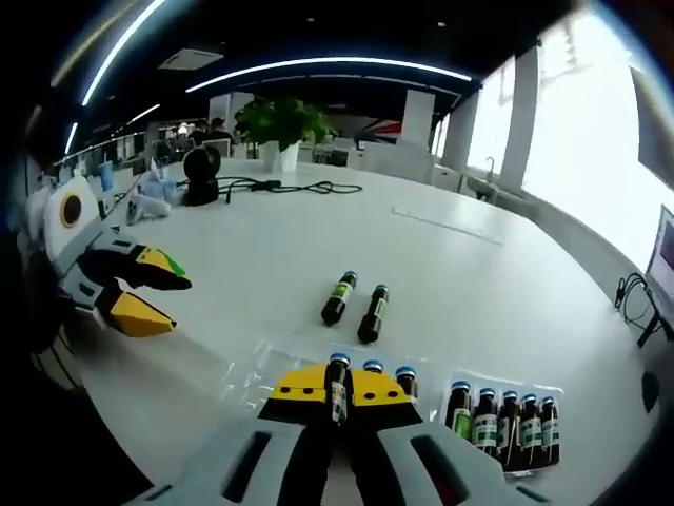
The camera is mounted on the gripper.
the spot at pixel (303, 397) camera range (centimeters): 7.3
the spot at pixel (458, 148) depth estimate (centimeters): 393.7
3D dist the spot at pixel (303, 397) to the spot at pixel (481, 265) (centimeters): 36.7
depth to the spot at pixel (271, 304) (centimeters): 20.6
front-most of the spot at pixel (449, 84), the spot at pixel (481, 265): spot at pixel (481, 265)
